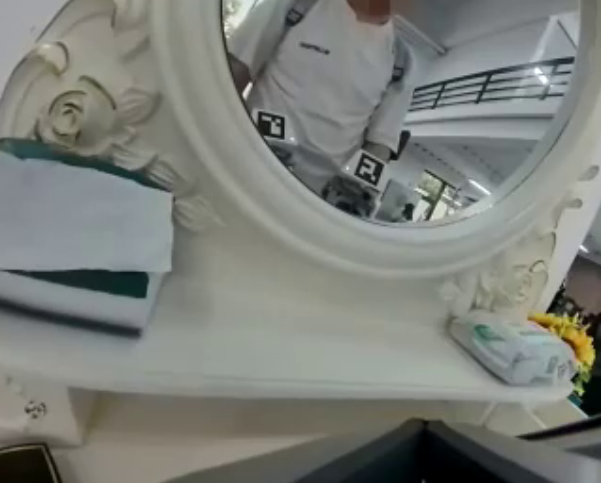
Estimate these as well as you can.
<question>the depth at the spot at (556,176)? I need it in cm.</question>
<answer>Roughly 26.6 centimeters.</answer>
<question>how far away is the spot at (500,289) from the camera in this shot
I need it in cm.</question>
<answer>Roughly 30.7 centimeters.</answer>
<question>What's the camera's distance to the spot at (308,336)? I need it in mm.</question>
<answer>Roughly 231 millimeters.</answer>
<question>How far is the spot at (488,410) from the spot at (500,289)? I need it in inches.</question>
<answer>Roughly 6.4 inches.</answer>
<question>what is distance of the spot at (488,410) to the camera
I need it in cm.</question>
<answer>Roughly 24.4 centimeters.</answer>
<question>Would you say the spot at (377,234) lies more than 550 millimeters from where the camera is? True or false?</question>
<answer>False.</answer>
